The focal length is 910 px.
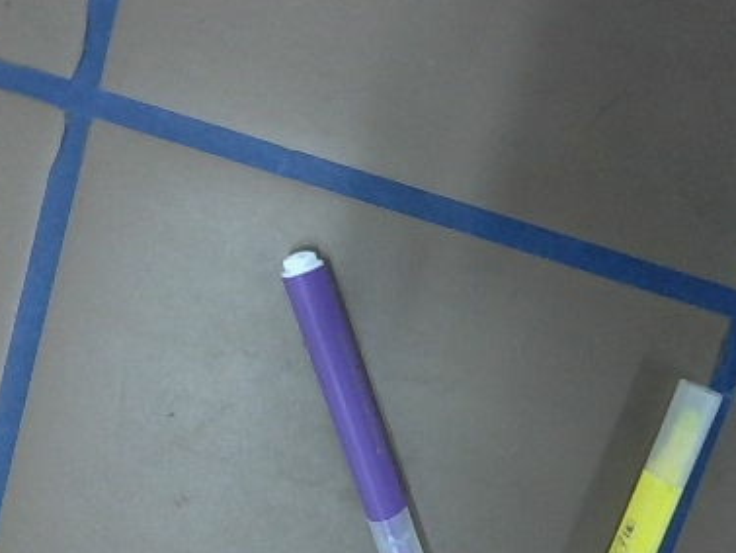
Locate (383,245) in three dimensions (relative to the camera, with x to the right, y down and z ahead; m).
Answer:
(0.006, -0.011, 0.318)

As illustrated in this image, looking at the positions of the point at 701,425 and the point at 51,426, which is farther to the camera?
the point at 51,426

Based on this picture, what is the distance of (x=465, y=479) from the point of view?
328mm

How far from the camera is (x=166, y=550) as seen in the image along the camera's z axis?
1.111 feet

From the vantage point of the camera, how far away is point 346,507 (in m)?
0.332

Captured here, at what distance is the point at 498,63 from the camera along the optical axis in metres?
0.307

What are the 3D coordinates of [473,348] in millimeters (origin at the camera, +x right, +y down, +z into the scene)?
(38, 26, 321)

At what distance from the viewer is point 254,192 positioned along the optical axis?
0.317 m

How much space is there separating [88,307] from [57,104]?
0.232 ft

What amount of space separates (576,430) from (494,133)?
0.362 feet

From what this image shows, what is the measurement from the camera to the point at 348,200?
31.6cm

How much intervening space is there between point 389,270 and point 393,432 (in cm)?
5.9

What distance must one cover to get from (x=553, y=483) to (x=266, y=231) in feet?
0.453

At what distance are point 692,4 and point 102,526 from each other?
0.279 metres

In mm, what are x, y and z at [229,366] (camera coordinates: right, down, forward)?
(-50, 32, 327)

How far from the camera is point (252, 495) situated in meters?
0.334

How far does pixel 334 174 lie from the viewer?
0.315 metres

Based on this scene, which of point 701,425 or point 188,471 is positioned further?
point 188,471

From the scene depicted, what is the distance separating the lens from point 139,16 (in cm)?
31.1

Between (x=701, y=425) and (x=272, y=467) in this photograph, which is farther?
(x=272, y=467)

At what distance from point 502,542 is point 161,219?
0.558ft
